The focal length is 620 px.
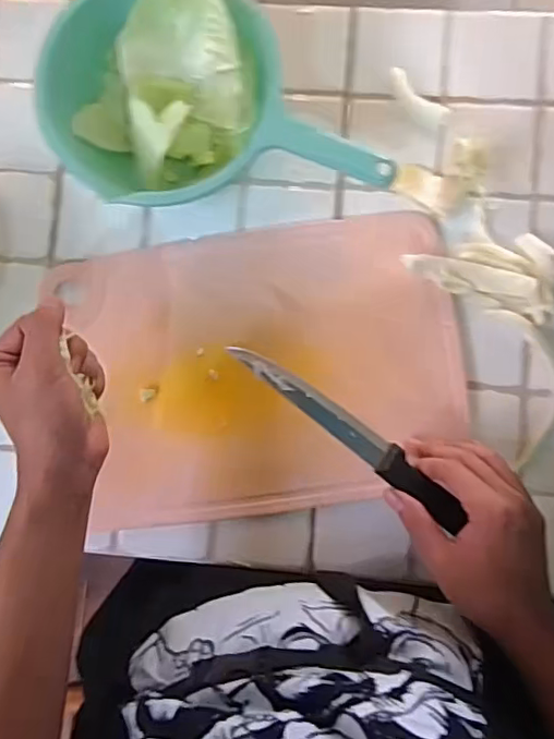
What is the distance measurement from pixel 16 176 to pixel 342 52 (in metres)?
0.31

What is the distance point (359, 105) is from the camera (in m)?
0.54

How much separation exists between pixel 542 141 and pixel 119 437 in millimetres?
442

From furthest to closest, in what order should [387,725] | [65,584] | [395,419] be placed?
[395,419] > [65,584] > [387,725]

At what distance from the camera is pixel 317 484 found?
51.6cm

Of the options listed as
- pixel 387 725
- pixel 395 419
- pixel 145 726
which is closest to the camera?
pixel 387 725

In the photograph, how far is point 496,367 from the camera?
1.698ft

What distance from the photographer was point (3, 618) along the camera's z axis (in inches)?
14.60

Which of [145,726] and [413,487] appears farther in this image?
[413,487]

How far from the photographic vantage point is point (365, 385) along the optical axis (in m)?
0.52

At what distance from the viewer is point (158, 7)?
491 millimetres

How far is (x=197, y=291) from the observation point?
0.54 m

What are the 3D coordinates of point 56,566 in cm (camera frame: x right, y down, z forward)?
(-13.9, 12.4, 38.9)

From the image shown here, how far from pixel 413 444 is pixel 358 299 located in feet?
0.43

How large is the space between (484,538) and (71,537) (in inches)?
10.83

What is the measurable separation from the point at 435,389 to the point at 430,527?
0.394 ft

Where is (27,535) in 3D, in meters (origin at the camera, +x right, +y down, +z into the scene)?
(-0.154, 0.103, 0.382)

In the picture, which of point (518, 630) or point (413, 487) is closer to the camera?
point (518, 630)

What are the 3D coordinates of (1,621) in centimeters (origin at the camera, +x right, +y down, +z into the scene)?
(-16.5, 15.1, 37.0)

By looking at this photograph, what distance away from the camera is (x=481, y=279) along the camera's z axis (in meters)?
0.50

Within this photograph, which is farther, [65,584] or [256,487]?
[256,487]

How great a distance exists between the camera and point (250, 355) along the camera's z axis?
0.46m

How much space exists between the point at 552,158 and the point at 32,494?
0.49 m
